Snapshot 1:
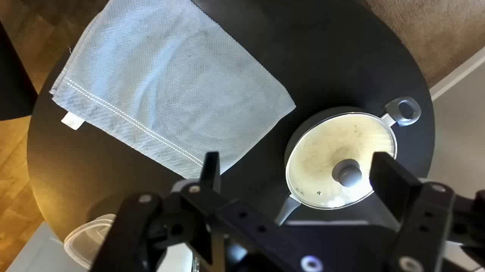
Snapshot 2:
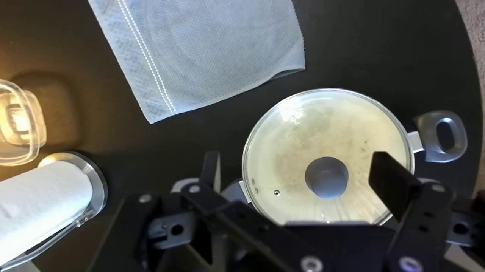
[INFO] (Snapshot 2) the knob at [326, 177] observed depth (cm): 41.7
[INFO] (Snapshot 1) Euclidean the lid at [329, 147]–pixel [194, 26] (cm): 43.3
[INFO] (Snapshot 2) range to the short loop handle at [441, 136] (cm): 42.6
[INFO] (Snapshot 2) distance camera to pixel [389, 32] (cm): 46.4
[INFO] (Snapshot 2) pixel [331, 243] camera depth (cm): 8.8
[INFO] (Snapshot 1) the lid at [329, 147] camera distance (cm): 71.2
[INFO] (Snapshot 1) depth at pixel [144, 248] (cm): 8.5
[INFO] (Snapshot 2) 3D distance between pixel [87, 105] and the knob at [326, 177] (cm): 50.0
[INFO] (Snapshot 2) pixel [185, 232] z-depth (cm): 11.6
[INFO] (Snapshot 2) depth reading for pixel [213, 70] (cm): 52.3
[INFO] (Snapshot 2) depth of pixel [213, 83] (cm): 53.0
